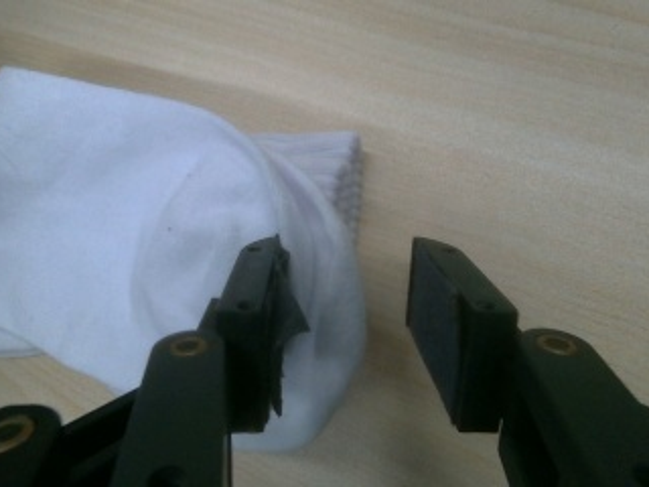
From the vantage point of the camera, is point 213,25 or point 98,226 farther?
point 213,25

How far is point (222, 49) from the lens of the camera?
0.142m

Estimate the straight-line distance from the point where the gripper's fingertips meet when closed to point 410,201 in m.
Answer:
0.032

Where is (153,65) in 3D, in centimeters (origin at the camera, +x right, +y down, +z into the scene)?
(-5.9, -6.1, 14.8)

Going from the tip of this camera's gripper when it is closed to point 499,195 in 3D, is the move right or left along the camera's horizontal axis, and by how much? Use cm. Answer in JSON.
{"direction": "right", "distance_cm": 4.4}

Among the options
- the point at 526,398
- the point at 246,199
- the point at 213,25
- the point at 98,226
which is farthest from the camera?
the point at 213,25

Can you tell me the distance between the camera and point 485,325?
0.230ft

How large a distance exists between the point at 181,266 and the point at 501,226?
0.086m

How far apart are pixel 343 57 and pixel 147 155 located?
65 mm

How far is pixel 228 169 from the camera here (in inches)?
4.01

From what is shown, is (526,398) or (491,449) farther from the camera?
(491,449)

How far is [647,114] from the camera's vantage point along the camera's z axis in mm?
116

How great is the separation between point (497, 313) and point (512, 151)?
69mm

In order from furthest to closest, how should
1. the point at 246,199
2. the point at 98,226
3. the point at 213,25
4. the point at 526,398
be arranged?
1. the point at 213,25
2. the point at 98,226
3. the point at 246,199
4. the point at 526,398

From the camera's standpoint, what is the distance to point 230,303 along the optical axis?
0.235 feet

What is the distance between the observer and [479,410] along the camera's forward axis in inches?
2.92

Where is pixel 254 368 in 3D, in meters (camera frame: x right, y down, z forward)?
(-0.011, 0.020, 0.071)

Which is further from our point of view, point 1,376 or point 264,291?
point 1,376

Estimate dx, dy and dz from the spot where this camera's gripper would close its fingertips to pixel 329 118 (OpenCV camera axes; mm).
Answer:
(-3, -44, 21)

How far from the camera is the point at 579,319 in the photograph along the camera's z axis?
119 millimetres

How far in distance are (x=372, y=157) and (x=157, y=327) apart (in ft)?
0.249

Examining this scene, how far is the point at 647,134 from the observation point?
116 millimetres

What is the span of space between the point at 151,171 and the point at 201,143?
1.8cm

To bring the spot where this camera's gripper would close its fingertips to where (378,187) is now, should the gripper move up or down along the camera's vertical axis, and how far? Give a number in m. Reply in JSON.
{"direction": "up", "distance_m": 0.023}

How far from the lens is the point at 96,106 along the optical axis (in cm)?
11.3

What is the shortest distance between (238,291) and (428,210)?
71 mm

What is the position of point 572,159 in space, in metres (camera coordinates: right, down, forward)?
(0.066, -0.022, 0.120)
